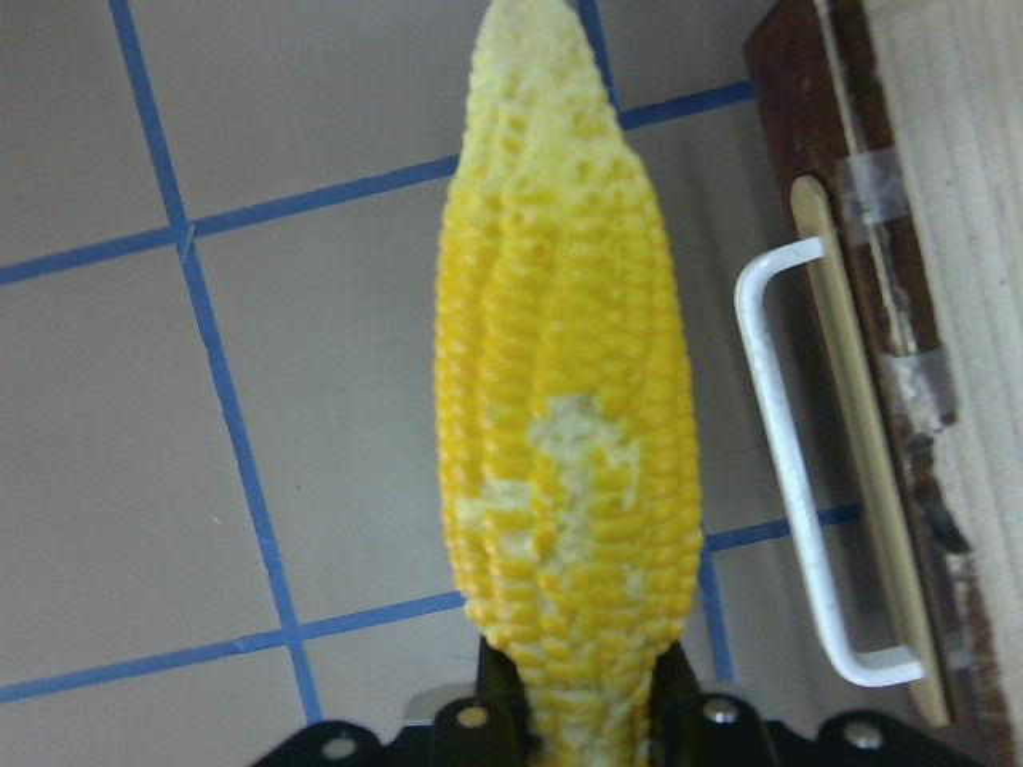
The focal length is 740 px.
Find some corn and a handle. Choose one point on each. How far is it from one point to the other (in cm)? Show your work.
Corn: pixel (566, 430), depth ≈ 12.1 cm
Handle: pixel (897, 663), depth ≈ 27.9 cm
Difference across the image ≈ 16.7 cm
Depth difference = 27.9 − 12.1 = 15.8 cm
Distance = √(difference across the image² + depth difference²) = √(16.7² + 15.8²) = 23.0 cm
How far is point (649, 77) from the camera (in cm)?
39.7
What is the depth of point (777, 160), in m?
0.285
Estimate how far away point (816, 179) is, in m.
0.247
